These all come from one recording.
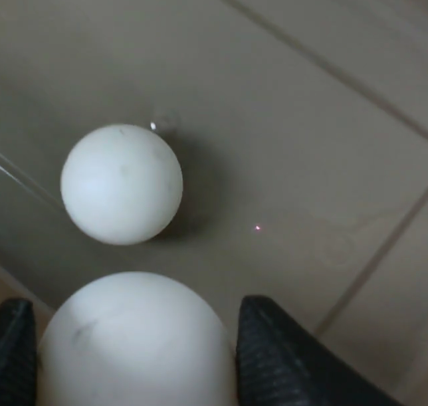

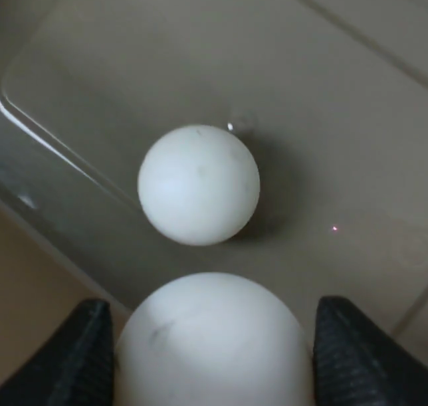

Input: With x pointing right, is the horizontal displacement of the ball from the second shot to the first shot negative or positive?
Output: negative
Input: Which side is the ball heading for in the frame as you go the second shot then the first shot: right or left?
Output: left
